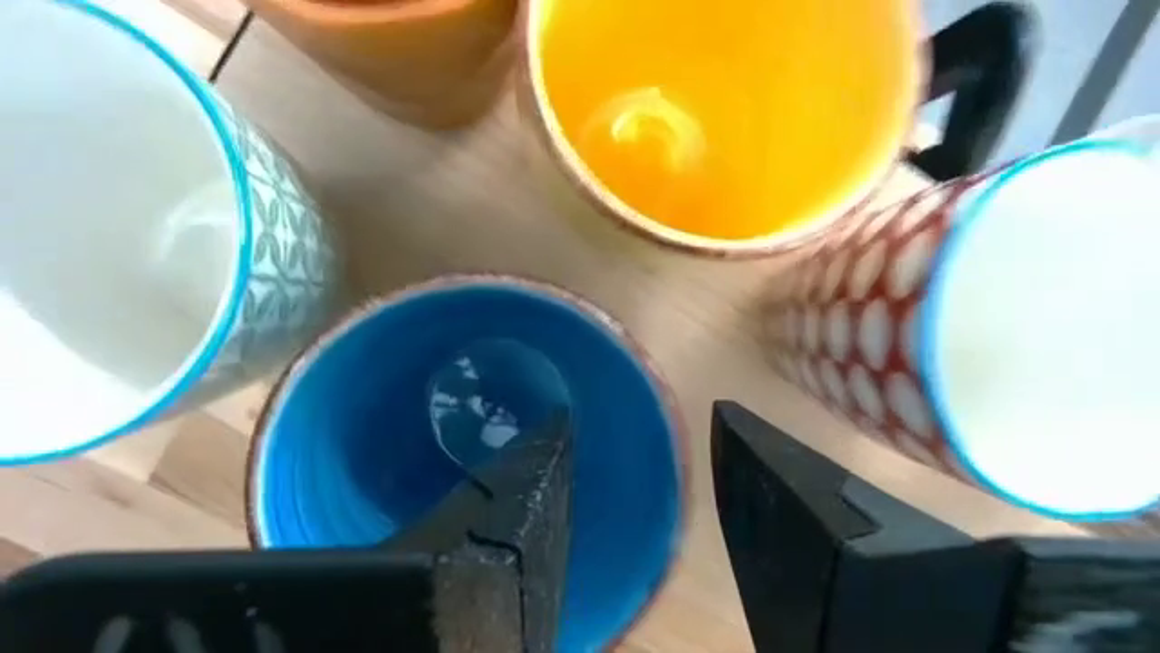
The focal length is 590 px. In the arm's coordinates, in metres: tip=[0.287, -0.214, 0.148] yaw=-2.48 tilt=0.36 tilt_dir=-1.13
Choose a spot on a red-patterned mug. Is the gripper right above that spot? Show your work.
Red-patterned mug: pixel (965, 316)
Going straight down, the gripper lands at: (593, 375)
Offset right in the picture ~ 0.071 m
Offset up in the picture ~ 0.021 m
Picture right, in the arm's axes = (cos(yaw), sin(yaw)) = (cos(-2.48), sin(-2.48)) = (-0.789, -0.614)
Picture up, in the arm's axes = (-sin(yaw), cos(yaw)) = (0.614, -0.789)
Move = offset right * picture right + offset up * picture up = 0.071 * (-0.789, -0.614) + 0.021 * (0.614, -0.789) = (-0.043, -0.060) m
New position = tip + move = (0.287, -0.214) + (-0.043, -0.060) = (0.244, -0.274) m
Length of the move = sqrt((-0.043)**2 + (-0.060)**2) = 0.074 m
Lined up (within 0.02 m)? 0.074 >= 0.02, so no
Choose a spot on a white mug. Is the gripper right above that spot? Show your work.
White mug: pixel (171, 265)
Going straight down, the gripper lands at: (593, 375)
Offset right in the picture ~ -0.144 m
Offset up in the picture ~ 0.038 m
Picture right, in the arm's axes = (cos(yaw), sin(yaw)) = (cos(-2.48), sin(-2.48)) = (-0.789, -0.614)
Picture up, in the arm's axes = (-sin(yaw), cos(yaw)) = (0.614, -0.789)
Move = offset right * picture right + offset up * picture up = -0.144 * (-0.789, -0.614) + 0.038 * (0.614, -0.789) = (0.137, 0.058) m
New position = tip + move = (0.287, -0.214) + (0.137, 0.058) = (0.424, -0.156) m
Length of the move = sqrt(0.137**2 + 0.058**2) = 0.149 m
Lined up (within 0.02 m)? 0.149 >= 0.02, so no
